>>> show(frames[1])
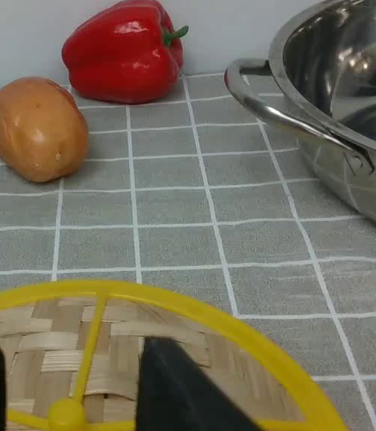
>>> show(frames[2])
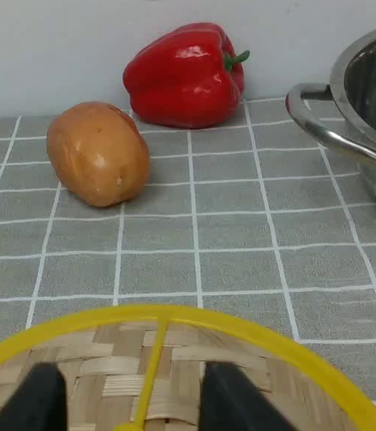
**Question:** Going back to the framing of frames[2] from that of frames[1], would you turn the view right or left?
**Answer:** Left

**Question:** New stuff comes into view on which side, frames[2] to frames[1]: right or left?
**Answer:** Right

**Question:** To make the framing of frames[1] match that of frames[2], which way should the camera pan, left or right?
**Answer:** Left

